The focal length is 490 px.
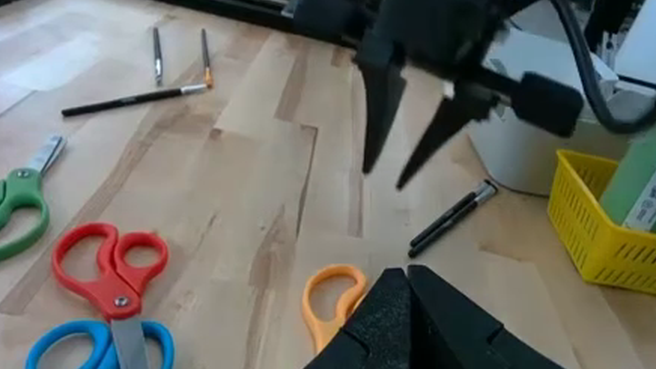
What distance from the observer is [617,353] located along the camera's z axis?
0.28m

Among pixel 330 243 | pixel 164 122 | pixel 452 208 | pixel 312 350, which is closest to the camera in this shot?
pixel 312 350

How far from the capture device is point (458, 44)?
26.3cm

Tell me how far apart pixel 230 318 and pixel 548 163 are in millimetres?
301

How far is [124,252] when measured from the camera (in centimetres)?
27.3

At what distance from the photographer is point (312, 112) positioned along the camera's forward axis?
490mm

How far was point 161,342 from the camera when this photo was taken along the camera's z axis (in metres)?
0.22

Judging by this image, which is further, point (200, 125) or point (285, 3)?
point (285, 3)

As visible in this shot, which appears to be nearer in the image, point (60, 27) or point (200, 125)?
point (200, 125)

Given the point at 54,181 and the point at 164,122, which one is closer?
the point at 54,181

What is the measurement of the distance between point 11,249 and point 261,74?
341mm

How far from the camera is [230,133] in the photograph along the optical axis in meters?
0.42

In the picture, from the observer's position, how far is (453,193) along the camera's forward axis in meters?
0.41

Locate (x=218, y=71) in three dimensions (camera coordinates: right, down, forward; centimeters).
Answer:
(-11.6, -12.0, 53.3)

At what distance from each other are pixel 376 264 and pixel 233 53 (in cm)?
37.5

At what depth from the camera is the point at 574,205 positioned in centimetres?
35.7

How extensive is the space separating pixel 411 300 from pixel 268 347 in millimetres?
173

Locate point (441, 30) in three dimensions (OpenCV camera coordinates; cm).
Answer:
(6.1, -8.2, 25.9)

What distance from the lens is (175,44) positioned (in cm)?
57.3

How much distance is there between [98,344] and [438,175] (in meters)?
0.30

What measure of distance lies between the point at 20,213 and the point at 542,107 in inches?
11.91

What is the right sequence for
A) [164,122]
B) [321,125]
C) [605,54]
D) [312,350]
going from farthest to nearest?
1. [605,54]
2. [321,125]
3. [164,122]
4. [312,350]

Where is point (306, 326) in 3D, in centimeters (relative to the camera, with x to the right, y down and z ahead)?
(-1.1, 7.5, 25.6)
